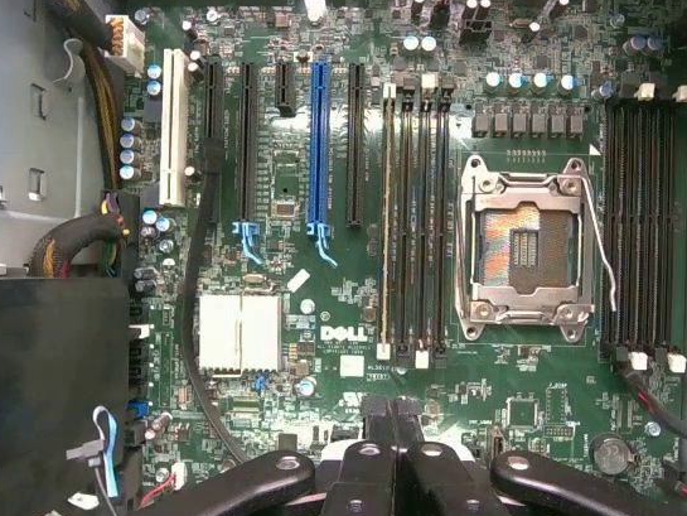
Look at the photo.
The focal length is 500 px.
whats closer to the camera the spot at pixel column 19, row 512 or the spot at pixel column 190, row 207 Answer: The spot at pixel column 19, row 512
how far the spot at pixel column 19, row 512 from the spot at pixel column 230, row 271 Answer: 143 mm
What's the camera's distance to the spot at pixel column 230, row 271? Answer: 287 mm
Please tell me the depth of the spot at pixel column 635, row 207 as seen from the camera. Answer: 267 mm
I'm wondering how far the spot at pixel column 635, row 207 is from the spot at pixel column 190, row 207. Answer: 250 mm
What's the camera's distance to the spot at pixel column 196, row 268? Answer: 280 mm
